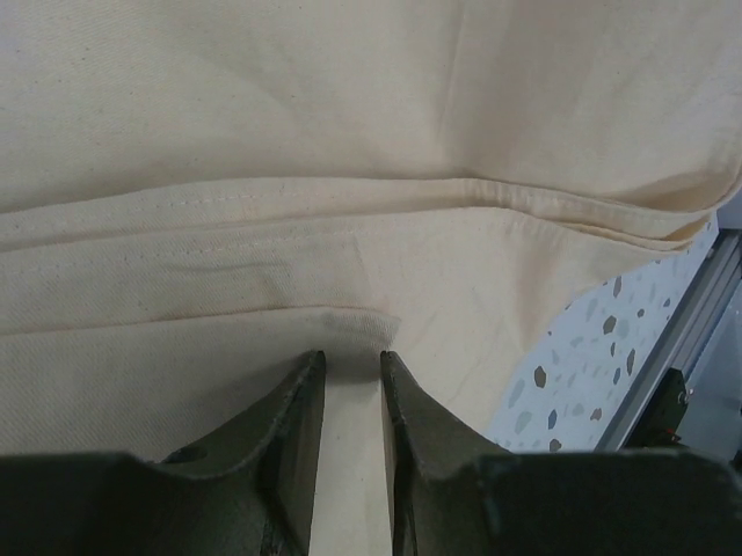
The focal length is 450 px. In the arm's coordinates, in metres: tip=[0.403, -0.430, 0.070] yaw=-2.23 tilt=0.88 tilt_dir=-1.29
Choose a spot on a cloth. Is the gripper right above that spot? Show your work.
Cloth: at (246, 185)
Where the gripper would land: (337, 348)
Error right in the image ≈ -0.028 m
Error up in the image ≈ 0.054 m
Image right, in the arm's axes = (cos(yaw), sin(yaw)) = (cos(-2.23), sin(-2.23)) = (-0.612, -0.790)
Image up, in the arm's axes = (-sin(yaw), cos(yaw)) = (0.790, -0.612)
Move = error right × image right + error up × image up = -0.028 × (-0.612, -0.790) + 0.054 × (0.790, -0.612) = (0.060, -0.011) m
Target = tip + move = (0.403, -0.430) + (0.060, -0.011) = (0.463, -0.441) m
Length of the move = √(0.060² + (-0.011)²) = 0.061 m
Lined up (within 0.02 m)? 0.061 ≥ 0.02, so no
